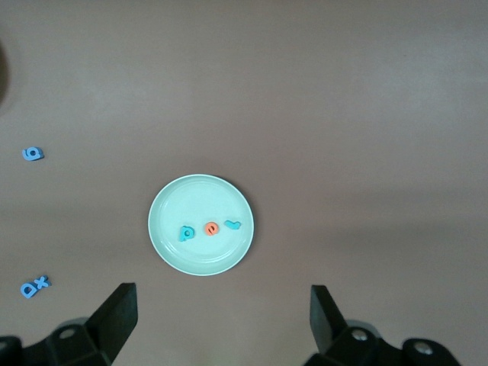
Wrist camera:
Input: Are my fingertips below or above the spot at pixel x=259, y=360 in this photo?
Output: Above.
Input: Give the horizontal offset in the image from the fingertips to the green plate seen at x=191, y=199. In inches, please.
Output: Left by 3.5 in.
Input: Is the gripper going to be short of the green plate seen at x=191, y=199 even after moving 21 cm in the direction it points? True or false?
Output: True.
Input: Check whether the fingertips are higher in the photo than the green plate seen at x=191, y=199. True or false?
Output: False.
